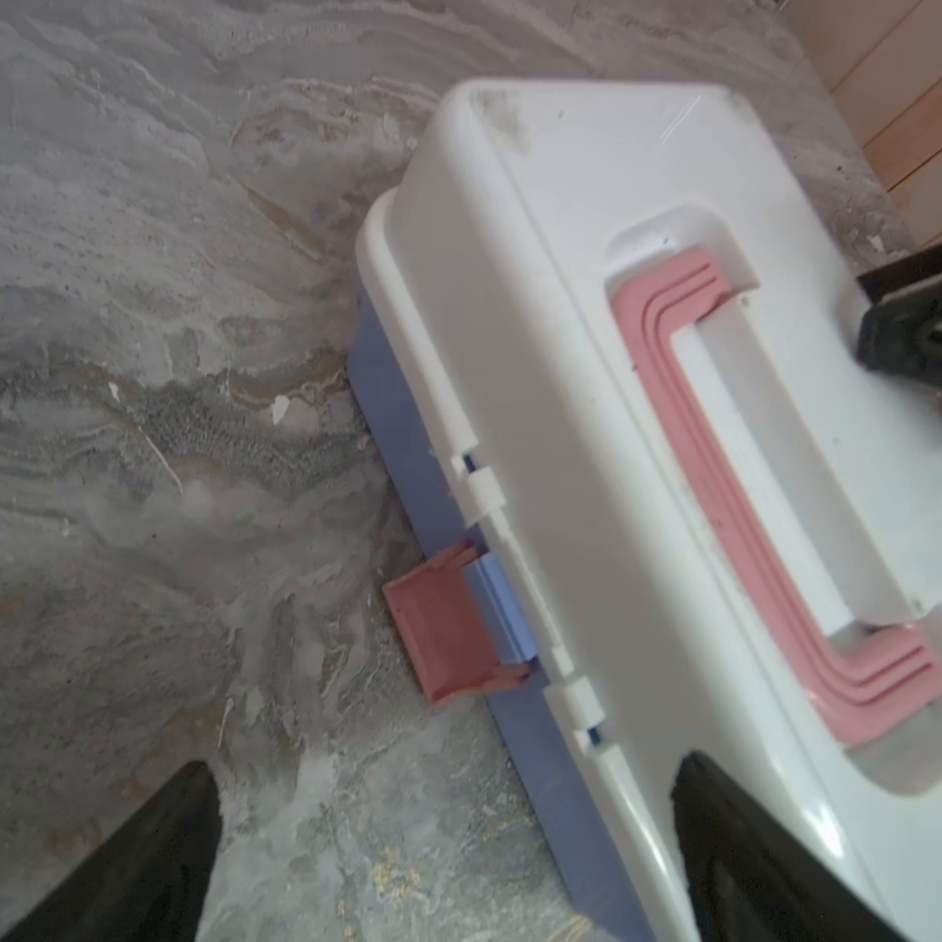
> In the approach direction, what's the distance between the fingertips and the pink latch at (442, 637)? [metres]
0.090 metres
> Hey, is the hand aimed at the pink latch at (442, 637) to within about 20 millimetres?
no
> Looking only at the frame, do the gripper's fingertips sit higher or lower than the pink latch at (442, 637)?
lower
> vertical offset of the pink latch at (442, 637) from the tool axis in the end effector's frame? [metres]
0.047 metres down
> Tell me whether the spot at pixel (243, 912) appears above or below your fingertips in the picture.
below
